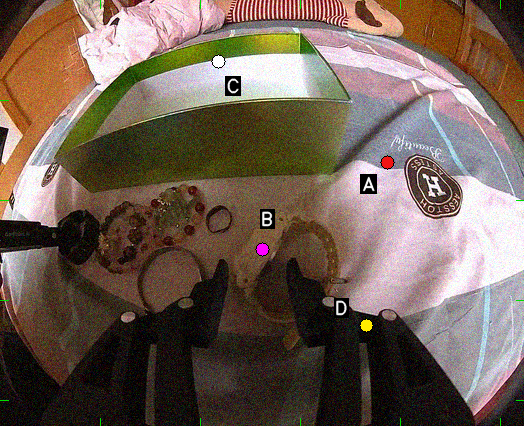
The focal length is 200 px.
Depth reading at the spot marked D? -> Roughly 6.5 centimeters.
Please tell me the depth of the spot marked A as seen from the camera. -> Roughly 16.3 centimeters.
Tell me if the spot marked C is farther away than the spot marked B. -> Yes.
